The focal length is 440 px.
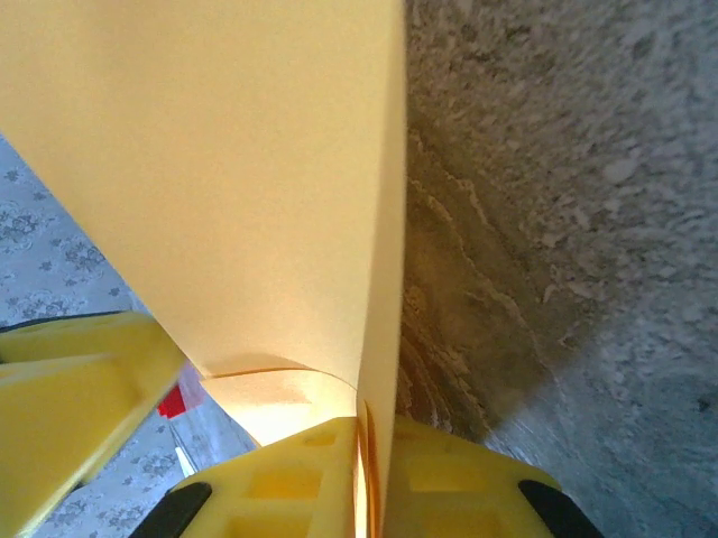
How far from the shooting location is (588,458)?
0.070m

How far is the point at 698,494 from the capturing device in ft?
0.190

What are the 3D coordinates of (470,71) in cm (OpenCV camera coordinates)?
(1.7, -3.0, 6.6)

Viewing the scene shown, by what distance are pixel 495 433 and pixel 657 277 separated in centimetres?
4.6

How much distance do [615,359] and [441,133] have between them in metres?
0.044

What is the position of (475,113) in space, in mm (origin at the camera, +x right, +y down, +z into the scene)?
(18, -24, 68)

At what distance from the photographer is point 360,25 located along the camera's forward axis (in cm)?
7.6

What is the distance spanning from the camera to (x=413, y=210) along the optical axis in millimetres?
86

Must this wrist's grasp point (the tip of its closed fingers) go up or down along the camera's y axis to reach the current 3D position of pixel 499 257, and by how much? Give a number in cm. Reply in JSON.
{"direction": "up", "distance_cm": 3.7}

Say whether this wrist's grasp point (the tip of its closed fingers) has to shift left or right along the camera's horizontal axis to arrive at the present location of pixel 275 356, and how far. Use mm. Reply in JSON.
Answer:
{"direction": "left", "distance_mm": 26}

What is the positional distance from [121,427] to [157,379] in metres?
0.031

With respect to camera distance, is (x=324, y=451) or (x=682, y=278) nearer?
(x=682, y=278)

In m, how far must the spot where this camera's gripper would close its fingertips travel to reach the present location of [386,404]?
0.013

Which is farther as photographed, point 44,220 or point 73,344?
point 44,220

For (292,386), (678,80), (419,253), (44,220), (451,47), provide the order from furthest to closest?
1. (44,220)
2. (292,386)
3. (419,253)
4. (451,47)
5. (678,80)

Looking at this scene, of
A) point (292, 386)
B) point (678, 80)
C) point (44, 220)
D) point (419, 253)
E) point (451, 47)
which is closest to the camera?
point (678, 80)

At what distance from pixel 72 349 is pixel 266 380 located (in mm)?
63

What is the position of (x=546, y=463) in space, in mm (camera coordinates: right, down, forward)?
(33, 35, 78)

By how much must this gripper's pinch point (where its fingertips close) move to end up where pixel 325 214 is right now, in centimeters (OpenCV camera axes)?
(-0.9, -4.7, 0.2)

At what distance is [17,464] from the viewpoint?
9.1 centimetres

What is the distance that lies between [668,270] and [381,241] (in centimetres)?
5.2

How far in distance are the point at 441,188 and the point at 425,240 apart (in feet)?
0.038

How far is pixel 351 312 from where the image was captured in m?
0.103

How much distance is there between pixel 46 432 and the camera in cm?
9.5

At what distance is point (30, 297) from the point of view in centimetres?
54.9

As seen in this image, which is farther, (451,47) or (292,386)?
(292,386)

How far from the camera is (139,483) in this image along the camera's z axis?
0.662 metres
